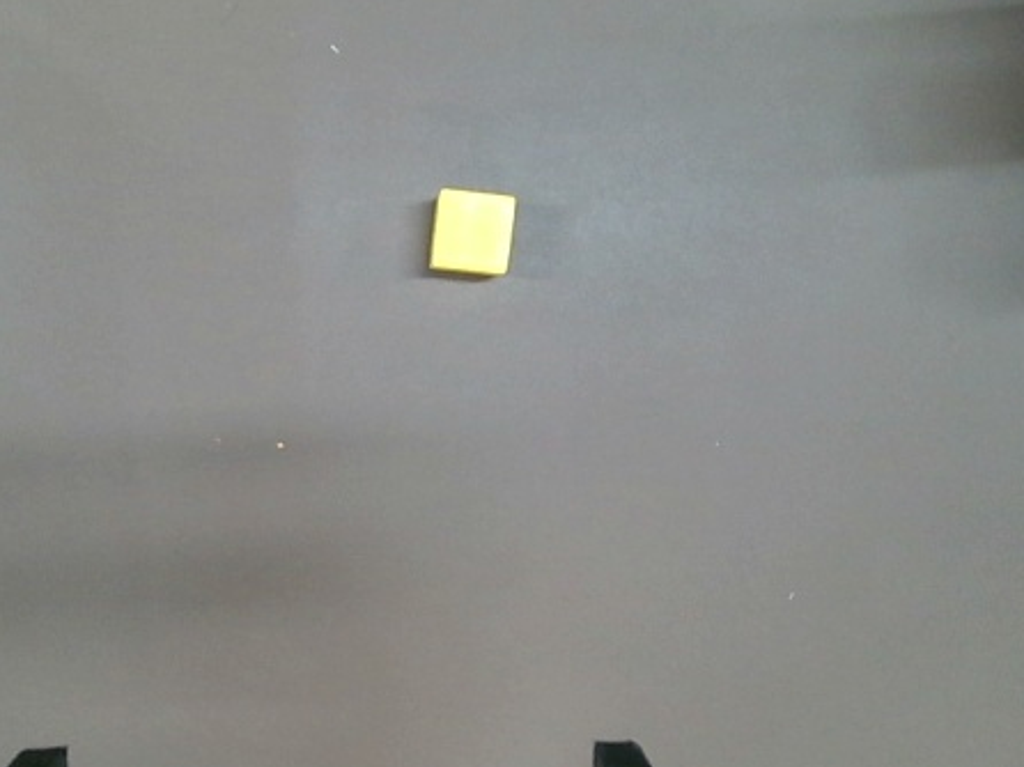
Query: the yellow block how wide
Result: 4.9cm
